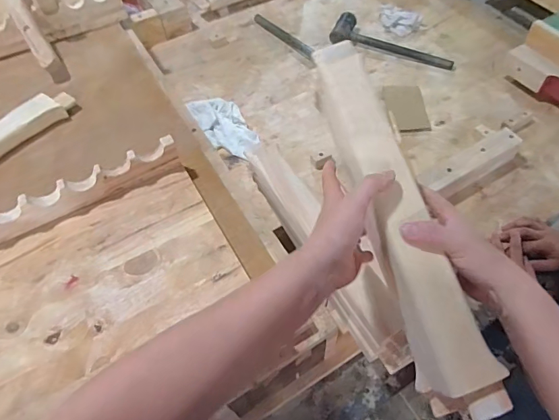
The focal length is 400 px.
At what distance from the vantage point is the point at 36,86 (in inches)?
32.33

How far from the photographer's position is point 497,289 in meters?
0.354

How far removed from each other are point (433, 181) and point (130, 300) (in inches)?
22.02

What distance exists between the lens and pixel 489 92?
0.919m

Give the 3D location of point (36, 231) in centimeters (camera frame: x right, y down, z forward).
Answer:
(-33.7, 3.1, 59.9)

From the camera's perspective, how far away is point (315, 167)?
0.849 metres

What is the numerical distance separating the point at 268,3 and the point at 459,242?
111.0cm

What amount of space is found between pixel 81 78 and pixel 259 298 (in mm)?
712

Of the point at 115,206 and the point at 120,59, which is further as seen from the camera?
the point at 120,59

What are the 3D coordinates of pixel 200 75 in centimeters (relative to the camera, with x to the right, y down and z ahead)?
(-19.8, -34.4, 106.5)

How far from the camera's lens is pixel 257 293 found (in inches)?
12.72

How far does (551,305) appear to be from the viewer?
1.066 feet

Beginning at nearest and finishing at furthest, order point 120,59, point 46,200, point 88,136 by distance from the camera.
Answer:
point 46,200 → point 88,136 → point 120,59

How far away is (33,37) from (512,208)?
0.982 meters

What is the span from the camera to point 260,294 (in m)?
0.322

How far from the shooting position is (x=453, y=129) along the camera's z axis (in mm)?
894

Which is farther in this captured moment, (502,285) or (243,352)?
(502,285)

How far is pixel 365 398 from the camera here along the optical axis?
0.613 metres

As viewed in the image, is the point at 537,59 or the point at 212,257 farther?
the point at 537,59

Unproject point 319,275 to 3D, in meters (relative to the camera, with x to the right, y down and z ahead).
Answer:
(0.035, 0.056, 0.341)

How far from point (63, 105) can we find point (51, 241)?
296 millimetres

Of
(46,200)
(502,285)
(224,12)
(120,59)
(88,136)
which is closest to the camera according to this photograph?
(502,285)

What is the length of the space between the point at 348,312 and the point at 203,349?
12.01 inches
